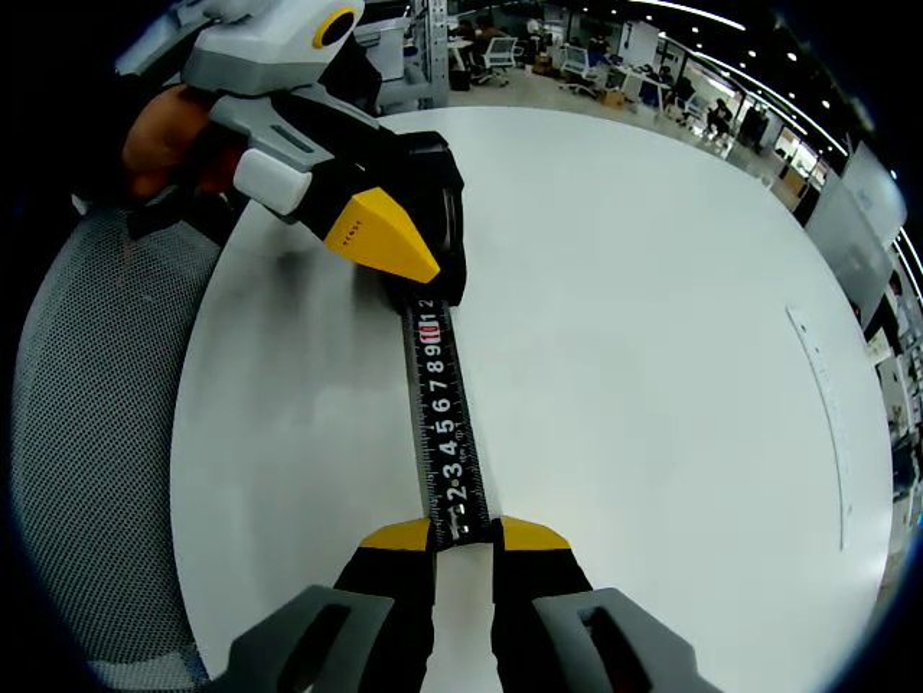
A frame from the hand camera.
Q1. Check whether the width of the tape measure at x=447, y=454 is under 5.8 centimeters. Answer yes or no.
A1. yes

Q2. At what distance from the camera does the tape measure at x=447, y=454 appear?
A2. about 0.12 meters

